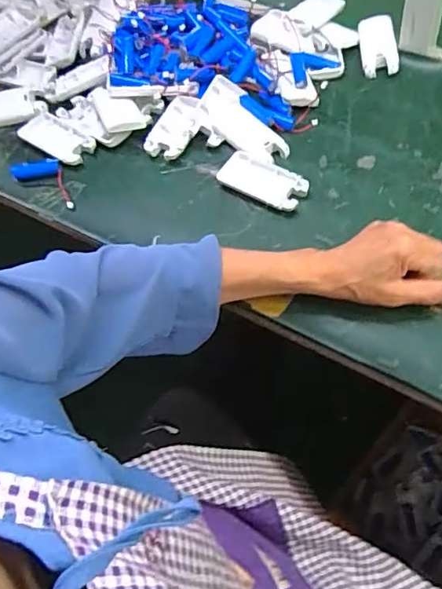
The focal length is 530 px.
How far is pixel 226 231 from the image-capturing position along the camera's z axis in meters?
0.548

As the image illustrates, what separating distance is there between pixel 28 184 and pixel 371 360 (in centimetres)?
42.1

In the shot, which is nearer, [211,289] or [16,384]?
[16,384]

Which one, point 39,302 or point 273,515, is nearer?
point 39,302

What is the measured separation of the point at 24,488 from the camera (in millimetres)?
268

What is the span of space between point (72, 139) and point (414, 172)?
393mm

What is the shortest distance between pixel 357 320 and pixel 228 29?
1.384 ft

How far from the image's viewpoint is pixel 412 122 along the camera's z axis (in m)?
0.587

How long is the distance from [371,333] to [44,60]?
1.822 ft

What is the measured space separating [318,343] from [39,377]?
0.231m

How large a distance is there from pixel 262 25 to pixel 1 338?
0.532 meters

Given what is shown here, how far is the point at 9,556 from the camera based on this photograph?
257 millimetres

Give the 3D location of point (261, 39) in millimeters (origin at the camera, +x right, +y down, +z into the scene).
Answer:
(53, -326, 663)

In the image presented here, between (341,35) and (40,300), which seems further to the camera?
(341,35)

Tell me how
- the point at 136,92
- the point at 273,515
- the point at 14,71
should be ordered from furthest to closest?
the point at 14,71
the point at 136,92
the point at 273,515

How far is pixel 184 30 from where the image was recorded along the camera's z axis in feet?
2.206

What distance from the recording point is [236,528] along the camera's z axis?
530mm

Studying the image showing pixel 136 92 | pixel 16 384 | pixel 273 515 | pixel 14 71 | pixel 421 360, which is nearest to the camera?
pixel 16 384

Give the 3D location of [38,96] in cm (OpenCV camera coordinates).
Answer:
(-22.0, -24.4, 66.9)

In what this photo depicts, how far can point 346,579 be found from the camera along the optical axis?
572 millimetres

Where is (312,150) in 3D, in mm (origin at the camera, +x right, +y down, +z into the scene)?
(105, -163, 584)

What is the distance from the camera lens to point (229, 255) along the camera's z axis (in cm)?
48.1

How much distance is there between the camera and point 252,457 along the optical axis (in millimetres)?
637
